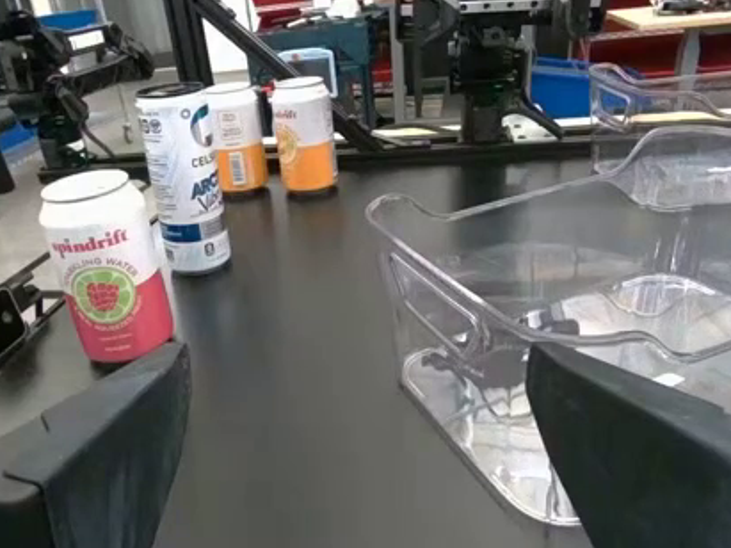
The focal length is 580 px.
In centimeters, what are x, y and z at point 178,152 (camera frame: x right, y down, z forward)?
(-14.7, -9.5, 43.9)

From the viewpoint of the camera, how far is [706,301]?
41.2 cm

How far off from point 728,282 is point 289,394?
29.7 centimetres

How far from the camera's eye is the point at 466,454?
29.7 cm

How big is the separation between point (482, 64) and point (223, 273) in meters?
0.379

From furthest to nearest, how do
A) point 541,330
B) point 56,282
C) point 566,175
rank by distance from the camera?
1. point 566,175
2. point 56,282
3. point 541,330

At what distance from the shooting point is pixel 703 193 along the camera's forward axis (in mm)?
400

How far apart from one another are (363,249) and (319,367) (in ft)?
0.579

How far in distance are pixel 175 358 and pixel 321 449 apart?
0.232 m

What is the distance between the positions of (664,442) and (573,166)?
2.166 feet

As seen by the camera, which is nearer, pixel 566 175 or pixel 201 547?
pixel 201 547

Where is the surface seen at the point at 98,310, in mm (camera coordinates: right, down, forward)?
(-172, 24, 357)

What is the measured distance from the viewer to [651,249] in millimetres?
439

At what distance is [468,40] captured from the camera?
1.797ft

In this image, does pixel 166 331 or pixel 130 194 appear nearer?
pixel 130 194

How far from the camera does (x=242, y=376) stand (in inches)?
14.56

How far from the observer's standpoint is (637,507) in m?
0.081

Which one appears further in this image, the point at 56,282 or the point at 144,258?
the point at 56,282

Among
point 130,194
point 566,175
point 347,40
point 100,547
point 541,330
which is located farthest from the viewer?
point 347,40

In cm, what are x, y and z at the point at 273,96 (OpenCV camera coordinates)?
(-10.1, -19.1, 61.4)

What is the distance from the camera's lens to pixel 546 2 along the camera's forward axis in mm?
513

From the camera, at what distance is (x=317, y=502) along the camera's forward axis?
280 mm

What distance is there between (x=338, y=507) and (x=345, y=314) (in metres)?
0.176
